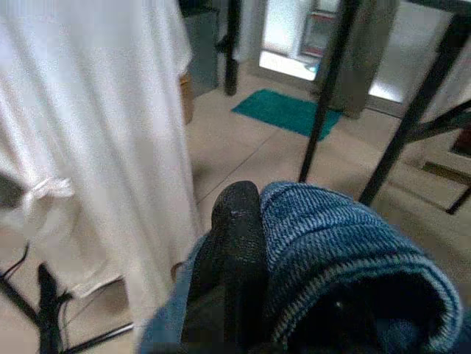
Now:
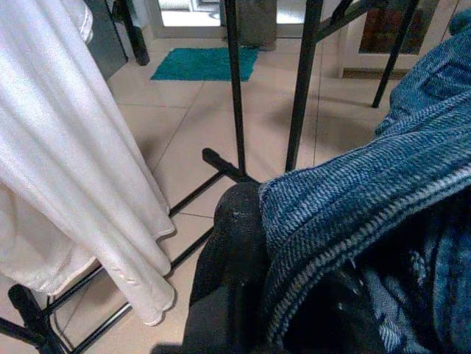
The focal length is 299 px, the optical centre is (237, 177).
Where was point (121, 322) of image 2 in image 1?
[118, 340]
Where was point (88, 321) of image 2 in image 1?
[91, 325]
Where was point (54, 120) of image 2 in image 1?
[133, 143]
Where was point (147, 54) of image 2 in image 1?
[236, 86]
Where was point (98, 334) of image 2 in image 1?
[94, 343]
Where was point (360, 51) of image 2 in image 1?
[451, 149]
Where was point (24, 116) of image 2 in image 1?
[110, 135]
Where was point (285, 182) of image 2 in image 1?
on the gripper
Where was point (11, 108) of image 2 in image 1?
[102, 127]
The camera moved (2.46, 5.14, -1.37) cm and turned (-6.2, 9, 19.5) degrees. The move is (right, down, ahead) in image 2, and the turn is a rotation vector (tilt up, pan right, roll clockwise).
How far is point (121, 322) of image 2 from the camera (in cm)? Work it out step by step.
Match in image 1: (118, 340)
Lens distortion: small
Corrected for the turn = (118, 340) rotated by (6.2, -9, -19.5) degrees = (128, 347)
Disparity in y = 347 − 322 = 25 px
Pixels from centre = 347 − 177 = 170 px
Depth = (focal length × move down − pixels from centre × move ahead) / disparity = (299 × 5.14 − 170 × (-1.37)) / 25 = (1536.86 − (-232.9)) / 25 = 1769.76 / 25 = 70.8 cm
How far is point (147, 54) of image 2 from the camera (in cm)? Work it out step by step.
Match in image 1: (236, 86)
Lens distortion: small
Corrected for the turn = (236, 86) rotated by (6.2, -9, -19.5) degrees = (150, 62)
Disparity in y = 62 − 54 = 8 px, too small to triangulate
Depth by eye ≈ 146.8 cm
